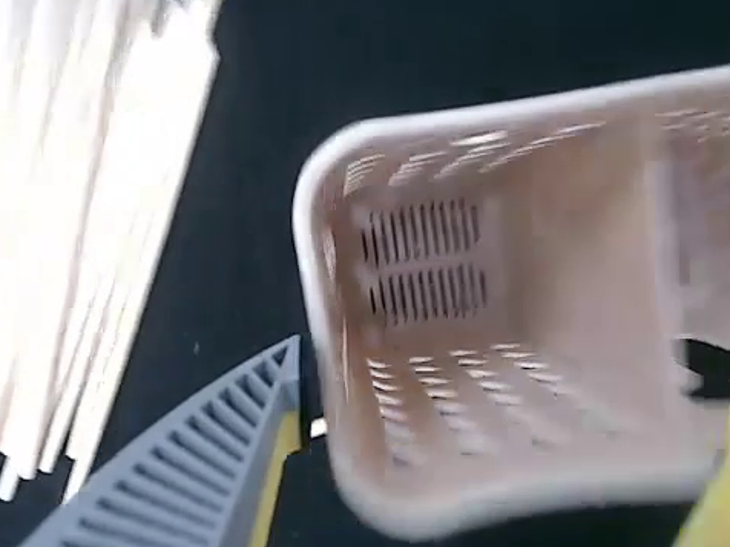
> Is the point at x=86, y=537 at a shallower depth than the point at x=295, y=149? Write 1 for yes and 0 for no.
1
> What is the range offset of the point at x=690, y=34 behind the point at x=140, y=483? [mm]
Roughly 180 mm farther from the camera.
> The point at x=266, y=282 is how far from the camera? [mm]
Approximately 276 mm.
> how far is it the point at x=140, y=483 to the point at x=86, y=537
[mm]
Around 11 mm.
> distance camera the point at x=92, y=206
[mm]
267 mm.
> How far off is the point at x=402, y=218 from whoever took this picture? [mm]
Looks like 254 mm.
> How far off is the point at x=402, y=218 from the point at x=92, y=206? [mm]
The distance is about 120 mm.
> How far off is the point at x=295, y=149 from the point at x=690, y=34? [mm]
About 161 mm apart.
